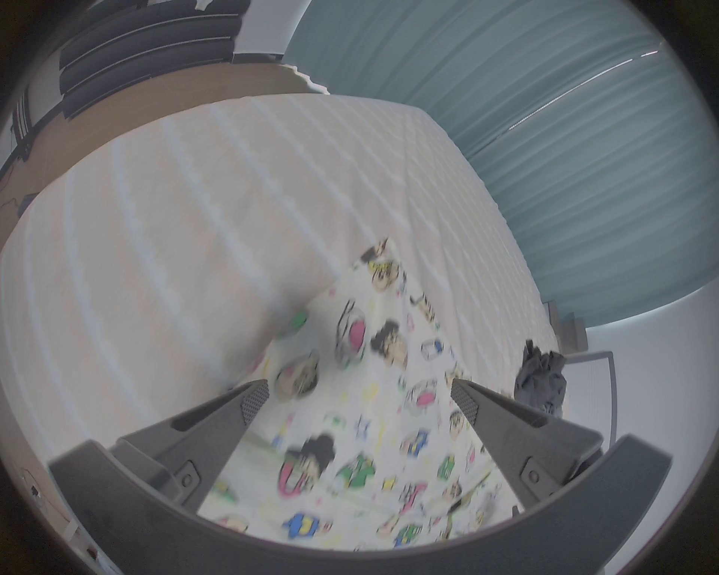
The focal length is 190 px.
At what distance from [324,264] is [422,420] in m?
0.23

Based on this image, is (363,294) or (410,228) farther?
(410,228)

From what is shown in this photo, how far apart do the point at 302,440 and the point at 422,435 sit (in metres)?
0.16

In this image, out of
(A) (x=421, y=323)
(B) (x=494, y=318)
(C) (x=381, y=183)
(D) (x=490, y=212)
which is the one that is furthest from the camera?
(D) (x=490, y=212)

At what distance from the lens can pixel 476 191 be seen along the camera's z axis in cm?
66.1

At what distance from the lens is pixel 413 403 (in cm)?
21.4

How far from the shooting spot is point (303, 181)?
0.755 feet

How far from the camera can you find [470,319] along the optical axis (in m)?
0.35

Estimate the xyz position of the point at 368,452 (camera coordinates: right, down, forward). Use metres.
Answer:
(0.009, 0.173, 0.168)

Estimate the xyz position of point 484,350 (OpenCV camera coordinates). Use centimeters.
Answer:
(26.1, 13.1, 35.2)

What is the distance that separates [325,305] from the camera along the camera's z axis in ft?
0.63

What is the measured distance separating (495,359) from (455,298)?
0.21 meters

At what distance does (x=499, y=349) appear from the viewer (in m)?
0.40

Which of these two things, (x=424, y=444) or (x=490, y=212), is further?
(x=490, y=212)

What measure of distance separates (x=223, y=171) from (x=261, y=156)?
5.7cm

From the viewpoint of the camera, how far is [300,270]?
196 millimetres

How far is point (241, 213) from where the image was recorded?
0.18 meters

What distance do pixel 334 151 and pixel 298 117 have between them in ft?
0.32

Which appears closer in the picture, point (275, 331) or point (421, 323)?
point (275, 331)

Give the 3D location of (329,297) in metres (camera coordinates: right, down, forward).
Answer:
(-0.031, 0.009, 0.198)

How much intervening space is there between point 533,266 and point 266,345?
65.51 inches

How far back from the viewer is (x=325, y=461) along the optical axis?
0.473 feet

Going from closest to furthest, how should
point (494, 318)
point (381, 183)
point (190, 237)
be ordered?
point (190, 237) < point (381, 183) < point (494, 318)
